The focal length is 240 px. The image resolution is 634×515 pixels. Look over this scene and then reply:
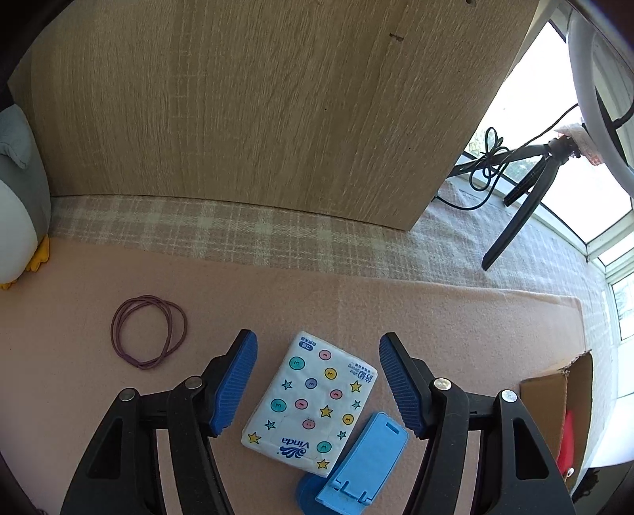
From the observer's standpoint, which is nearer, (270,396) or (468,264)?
(270,396)

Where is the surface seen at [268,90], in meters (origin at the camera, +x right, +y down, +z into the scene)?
(-0.030, -0.108, 0.115)

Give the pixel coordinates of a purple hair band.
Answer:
(148,330)

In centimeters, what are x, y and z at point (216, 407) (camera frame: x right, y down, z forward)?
(-3.3, 4.5, 6.6)

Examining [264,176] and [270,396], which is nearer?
[270,396]

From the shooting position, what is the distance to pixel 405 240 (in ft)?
0.718

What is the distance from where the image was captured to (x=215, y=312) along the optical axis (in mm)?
149

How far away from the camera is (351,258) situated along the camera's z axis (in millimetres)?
195

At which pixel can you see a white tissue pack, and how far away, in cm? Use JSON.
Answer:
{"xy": [311, 402], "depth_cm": 11.5}

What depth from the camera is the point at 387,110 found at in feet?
0.418

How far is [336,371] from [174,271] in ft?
0.417

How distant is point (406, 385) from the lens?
0.078 meters

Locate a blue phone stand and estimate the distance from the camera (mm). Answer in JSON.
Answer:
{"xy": [359, 465], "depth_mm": 114}

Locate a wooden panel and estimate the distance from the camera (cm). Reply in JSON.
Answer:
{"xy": [257, 107], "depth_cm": 12.4}

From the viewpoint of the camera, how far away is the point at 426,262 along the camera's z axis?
21.5 centimetres

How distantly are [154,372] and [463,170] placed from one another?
369 mm

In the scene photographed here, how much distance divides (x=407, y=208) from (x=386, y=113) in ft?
0.296

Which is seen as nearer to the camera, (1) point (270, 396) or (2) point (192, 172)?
(1) point (270, 396)

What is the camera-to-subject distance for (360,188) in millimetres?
181

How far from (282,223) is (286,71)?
0.116 metres

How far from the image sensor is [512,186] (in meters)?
0.335
